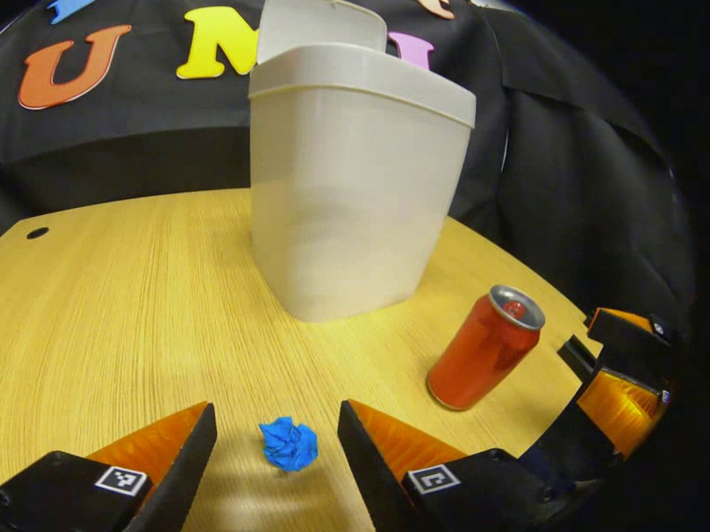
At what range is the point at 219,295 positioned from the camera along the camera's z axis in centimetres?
28.0

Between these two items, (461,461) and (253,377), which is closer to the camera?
(461,461)

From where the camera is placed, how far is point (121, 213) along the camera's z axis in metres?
0.429

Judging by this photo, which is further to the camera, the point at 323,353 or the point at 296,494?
the point at 323,353

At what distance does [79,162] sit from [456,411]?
2.597ft

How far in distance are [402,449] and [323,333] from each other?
0.178m

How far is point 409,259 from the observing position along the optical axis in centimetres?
28.1

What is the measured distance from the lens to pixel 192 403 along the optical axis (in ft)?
0.518

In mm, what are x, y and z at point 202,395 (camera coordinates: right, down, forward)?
(-108, 109, 168)

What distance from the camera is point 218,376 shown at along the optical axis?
0.618 ft

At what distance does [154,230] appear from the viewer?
393mm

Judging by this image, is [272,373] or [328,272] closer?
[272,373]

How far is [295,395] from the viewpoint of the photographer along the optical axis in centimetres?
19.2

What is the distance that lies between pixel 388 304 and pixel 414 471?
245 millimetres

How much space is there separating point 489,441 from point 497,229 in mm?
912

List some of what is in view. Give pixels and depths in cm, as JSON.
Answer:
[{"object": "table", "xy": [87, 323], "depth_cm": 18.5}]

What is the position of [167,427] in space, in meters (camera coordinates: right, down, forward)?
(-0.079, 0.082, 0.087)

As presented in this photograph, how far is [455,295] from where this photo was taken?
15.12 inches
